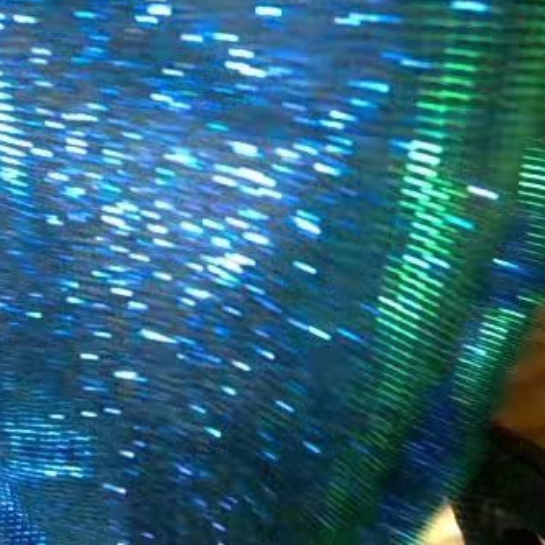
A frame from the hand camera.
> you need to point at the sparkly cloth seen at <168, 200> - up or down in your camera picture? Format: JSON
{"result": "up"}
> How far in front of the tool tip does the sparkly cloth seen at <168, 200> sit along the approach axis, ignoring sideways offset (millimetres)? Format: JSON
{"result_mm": 13}
